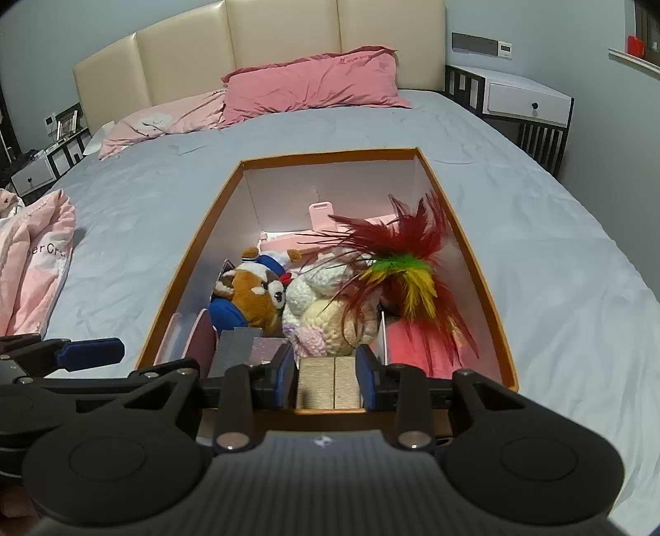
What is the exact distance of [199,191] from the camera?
0.544 m

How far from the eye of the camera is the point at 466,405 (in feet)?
0.224

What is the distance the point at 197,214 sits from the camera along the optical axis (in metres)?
0.481

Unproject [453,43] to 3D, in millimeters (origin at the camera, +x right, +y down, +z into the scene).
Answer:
(536, -982, 895)

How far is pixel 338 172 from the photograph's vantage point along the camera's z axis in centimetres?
33.9

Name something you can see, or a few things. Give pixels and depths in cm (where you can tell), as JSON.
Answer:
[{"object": "orange box", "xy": [474, 264], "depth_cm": 19.7}, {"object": "tan block", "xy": [328, 382]}]

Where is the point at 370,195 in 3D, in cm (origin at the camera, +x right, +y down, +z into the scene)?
(5.6, -10.3, 35.9)

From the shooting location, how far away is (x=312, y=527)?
35 millimetres

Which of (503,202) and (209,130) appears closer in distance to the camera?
(503,202)

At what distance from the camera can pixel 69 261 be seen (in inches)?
17.11

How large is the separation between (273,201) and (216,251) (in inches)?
4.78

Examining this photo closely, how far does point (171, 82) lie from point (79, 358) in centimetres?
127.6

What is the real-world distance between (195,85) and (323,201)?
1067mm

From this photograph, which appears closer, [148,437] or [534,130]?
[148,437]

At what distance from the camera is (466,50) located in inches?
35.69

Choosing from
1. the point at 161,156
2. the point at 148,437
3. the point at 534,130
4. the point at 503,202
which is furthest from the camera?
the point at 534,130

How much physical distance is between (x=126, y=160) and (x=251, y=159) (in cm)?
79.8

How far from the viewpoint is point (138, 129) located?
0.923 metres
